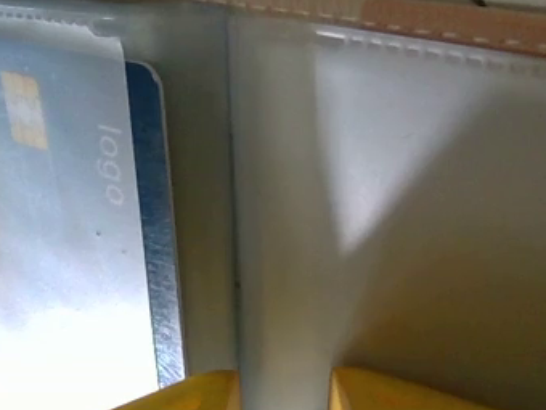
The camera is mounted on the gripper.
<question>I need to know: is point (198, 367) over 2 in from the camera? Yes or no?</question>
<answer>yes</answer>
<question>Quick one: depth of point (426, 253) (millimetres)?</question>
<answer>~78 mm</answer>
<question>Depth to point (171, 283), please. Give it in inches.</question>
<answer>~3.4 in</answer>
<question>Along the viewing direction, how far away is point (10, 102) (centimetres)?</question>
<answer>~9.0 cm</answer>
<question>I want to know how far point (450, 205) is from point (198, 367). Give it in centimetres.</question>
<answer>~4.6 cm</answer>
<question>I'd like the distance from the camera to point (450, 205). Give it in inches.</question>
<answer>~2.9 in</answer>
